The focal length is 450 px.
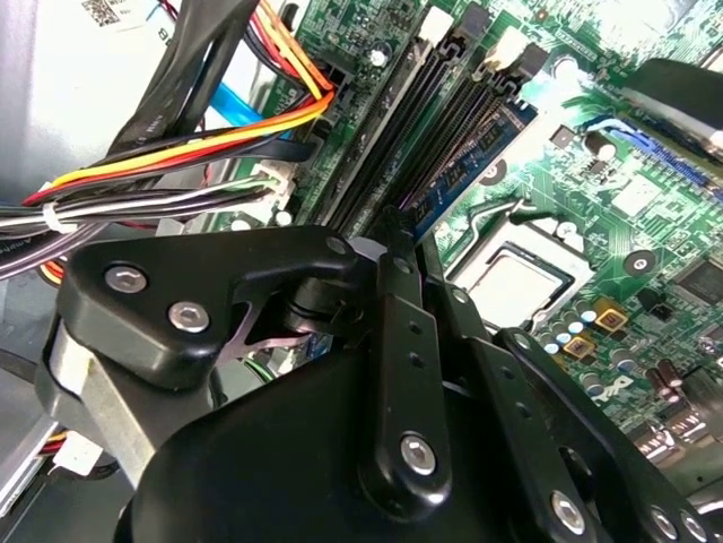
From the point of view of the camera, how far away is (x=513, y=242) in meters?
0.17

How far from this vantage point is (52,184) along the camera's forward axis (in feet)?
0.40

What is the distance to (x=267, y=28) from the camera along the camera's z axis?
0.10 meters

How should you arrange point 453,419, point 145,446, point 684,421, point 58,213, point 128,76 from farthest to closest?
point 684,421 → point 128,76 → point 58,213 → point 453,419 → point 145,446

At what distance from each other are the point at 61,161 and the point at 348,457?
192 mm

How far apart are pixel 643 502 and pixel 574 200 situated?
0.11 m

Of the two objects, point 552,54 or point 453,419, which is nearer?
point 453,419

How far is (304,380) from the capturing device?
0.08 meters

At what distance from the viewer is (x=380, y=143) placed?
0.15 m

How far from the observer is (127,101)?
0.574 ft

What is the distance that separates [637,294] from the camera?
18.6cm

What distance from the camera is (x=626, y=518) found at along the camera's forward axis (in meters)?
0.08

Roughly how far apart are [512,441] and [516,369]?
2.6 centimetres

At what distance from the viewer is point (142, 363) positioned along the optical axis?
0.07 meters

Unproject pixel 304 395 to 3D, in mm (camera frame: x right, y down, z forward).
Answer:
(-10, 22, 77)

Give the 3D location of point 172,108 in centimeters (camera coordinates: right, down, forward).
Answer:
(-4.4, -3.7, 10.3)

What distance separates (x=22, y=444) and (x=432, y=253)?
139 millimetres

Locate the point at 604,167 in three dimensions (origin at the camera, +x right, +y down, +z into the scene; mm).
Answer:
(87, -35, 158)

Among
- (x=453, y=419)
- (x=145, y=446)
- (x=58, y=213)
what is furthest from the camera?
(x=58, y=213)

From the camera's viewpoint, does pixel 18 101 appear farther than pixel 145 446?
Yes

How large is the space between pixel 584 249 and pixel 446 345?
0.310 ft

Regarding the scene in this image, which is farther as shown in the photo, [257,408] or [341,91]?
[341,91]

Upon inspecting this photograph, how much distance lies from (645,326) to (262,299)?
176mm
